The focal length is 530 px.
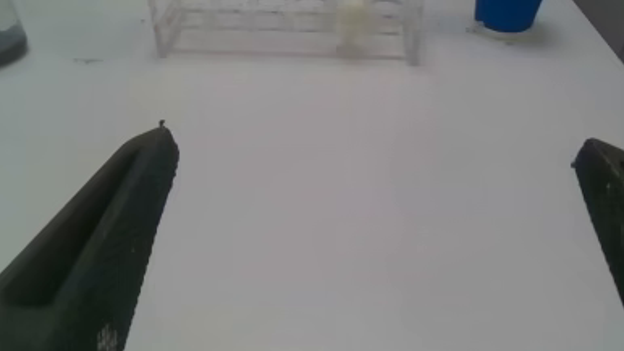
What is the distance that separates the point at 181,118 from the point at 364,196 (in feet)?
0.532

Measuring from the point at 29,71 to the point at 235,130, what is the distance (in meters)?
0.207

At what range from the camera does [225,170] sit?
0.367m

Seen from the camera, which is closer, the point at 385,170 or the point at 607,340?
the point at 607,340

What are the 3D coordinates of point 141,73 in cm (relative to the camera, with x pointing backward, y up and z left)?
(-46.4, 8.9, 14.9)

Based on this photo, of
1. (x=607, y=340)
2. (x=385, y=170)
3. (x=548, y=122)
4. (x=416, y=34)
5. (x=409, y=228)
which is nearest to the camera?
(x=607, y=340)

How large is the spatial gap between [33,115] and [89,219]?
373 mm

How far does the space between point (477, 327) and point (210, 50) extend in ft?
1.134

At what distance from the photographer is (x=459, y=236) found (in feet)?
1.052

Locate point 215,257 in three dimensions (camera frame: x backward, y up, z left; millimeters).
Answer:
(-311, -48, 56)

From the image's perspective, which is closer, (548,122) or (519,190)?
(519,190)

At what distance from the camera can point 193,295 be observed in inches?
11.49

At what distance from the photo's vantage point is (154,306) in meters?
0.287

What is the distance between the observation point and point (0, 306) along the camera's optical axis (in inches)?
3.04

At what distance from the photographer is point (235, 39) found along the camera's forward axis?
50.2 cm

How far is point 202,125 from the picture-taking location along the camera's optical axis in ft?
1.331

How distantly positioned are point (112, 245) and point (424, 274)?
23.5cm

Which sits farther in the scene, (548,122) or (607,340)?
(548,122)

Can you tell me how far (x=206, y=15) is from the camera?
507 millimetres

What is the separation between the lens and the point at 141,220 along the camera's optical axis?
0.105 m

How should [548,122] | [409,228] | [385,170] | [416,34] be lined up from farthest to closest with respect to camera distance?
[416,34], [548,122], [385,170], [409,228]

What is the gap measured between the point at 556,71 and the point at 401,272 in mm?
282

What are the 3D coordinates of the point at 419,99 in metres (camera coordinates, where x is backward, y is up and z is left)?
(-0.433, 0.063, -0.090)
